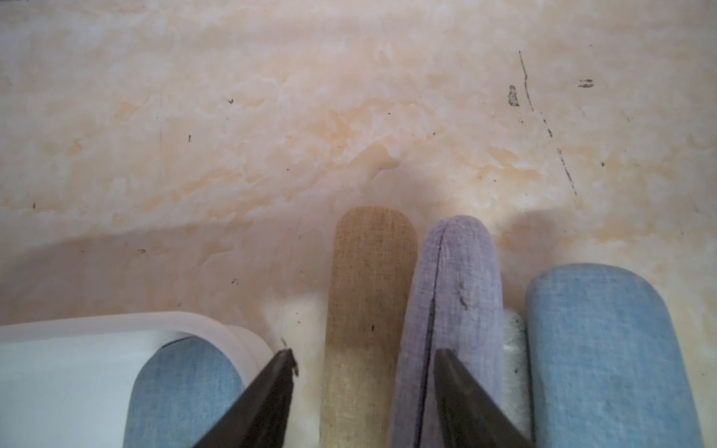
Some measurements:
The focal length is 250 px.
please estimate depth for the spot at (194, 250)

19.6 centimeters from the camera.

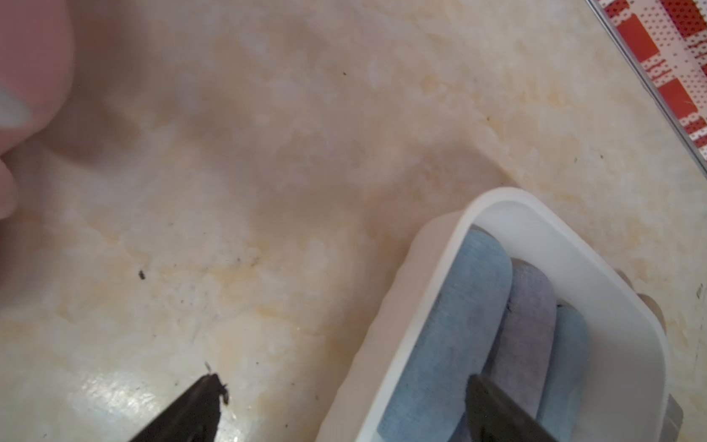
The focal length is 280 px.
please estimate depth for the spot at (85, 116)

15.5 centimeters from the camera.

